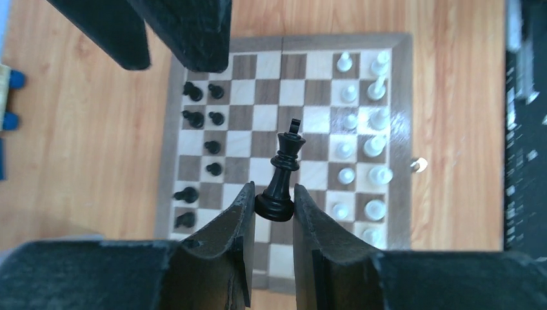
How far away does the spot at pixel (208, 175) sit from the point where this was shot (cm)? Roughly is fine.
Approximately 33 centimeters

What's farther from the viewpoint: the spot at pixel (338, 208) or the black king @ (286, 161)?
The spot at pixel (338, 208)

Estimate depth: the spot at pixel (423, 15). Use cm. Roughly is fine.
Approximately 32 centimeters

